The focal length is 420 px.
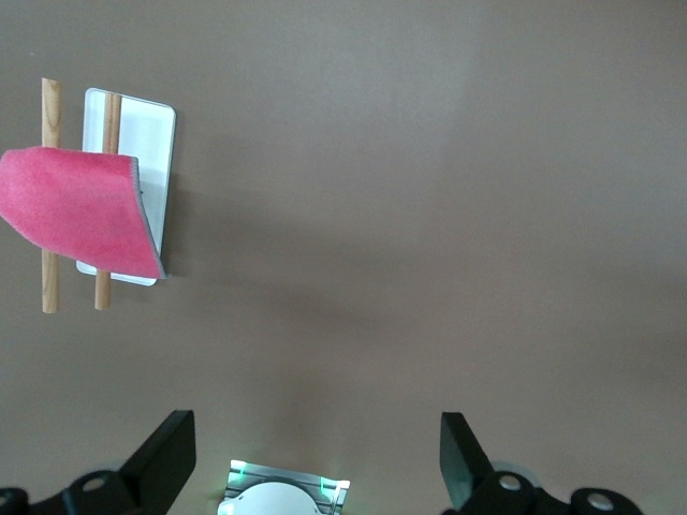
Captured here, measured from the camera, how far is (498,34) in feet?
1.62

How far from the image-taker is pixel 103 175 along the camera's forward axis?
404mm

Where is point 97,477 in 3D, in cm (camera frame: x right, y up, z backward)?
(-6.3, -5.5, -10.4)

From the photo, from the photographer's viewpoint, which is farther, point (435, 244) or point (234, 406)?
point (234, 406)

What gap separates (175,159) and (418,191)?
12.45 inches

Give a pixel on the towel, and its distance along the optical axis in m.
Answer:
(75, 209), 0.412 m

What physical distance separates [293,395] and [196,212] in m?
0.31

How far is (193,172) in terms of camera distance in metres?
0.54

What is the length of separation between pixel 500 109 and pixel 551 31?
4.05 inches

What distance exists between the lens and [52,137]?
0.40 m

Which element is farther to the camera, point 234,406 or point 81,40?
point 234,406

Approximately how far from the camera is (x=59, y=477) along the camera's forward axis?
0.68m

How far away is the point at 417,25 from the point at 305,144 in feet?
0.63

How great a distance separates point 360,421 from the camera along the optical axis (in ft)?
2.16

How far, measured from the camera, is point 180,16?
1.577ft

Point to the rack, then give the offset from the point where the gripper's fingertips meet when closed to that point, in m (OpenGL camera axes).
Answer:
(146,123), offset (-0.238, 0.234, -0.347)

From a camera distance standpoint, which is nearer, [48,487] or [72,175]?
[72,175]

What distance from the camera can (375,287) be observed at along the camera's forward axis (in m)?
0.59

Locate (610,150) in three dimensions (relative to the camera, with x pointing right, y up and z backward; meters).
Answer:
(0.344, 0.146, -0.539)
